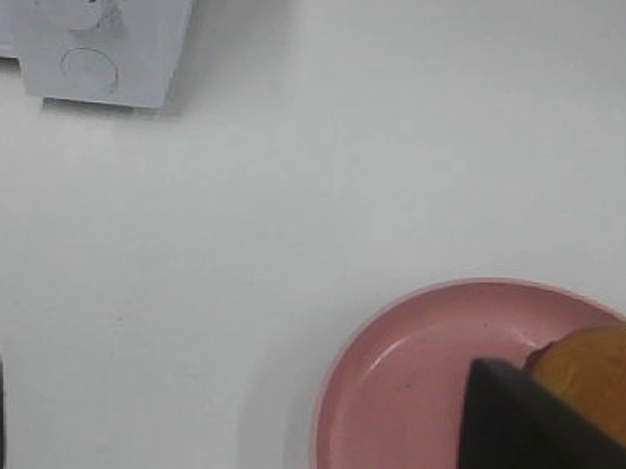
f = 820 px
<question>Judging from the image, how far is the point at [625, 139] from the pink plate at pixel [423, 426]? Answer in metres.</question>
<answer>approx. 0.272 m</answer>
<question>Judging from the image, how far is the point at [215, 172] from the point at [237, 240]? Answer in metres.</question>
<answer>approx. 0.055 m</answer>
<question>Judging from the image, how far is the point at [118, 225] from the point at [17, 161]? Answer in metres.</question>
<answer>approx. 0.084 m</answer>
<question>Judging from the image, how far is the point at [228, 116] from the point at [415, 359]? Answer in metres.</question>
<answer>approx. 0.214 m</answer>
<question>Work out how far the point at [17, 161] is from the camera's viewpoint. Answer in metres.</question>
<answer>approx. 0.511 m</answer>
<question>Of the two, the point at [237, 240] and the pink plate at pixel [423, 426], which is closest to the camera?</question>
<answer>the pink plate at pixel [423, 426]</answer>
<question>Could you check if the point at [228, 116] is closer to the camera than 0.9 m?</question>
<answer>yes</answer>
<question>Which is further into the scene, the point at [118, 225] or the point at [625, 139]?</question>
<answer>the point at [625, 139]</answer>
